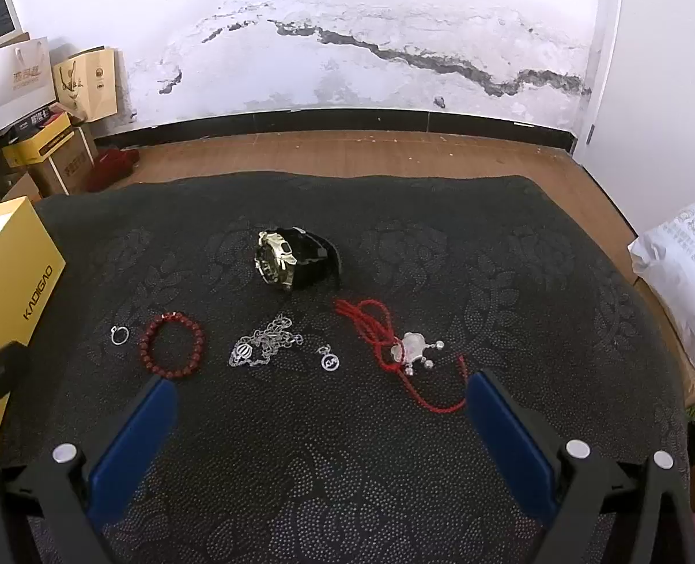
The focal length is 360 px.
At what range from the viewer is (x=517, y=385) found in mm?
255

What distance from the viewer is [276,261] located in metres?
0.292

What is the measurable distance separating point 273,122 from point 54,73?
1155 mm

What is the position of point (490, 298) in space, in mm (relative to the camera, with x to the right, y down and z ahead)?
(136, 15, 315)

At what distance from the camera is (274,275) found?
0.306 metres

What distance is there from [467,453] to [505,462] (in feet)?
0.531

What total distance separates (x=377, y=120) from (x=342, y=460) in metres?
1.527

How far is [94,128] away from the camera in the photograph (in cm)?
137.2

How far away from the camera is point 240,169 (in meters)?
1.308

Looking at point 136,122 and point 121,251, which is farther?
point 136,122

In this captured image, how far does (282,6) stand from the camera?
1082mm

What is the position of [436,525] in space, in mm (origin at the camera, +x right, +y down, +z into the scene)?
(62, 160, 188)

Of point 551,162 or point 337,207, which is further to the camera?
point 551,162

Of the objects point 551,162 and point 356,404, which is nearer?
point 356,404

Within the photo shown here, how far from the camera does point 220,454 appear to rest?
0.714 ft

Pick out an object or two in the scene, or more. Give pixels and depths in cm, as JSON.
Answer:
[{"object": "patterned cloth", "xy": [321, 477], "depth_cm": 21.2}]

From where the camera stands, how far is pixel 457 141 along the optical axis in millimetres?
1484

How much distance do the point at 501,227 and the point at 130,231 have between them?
0.450 m
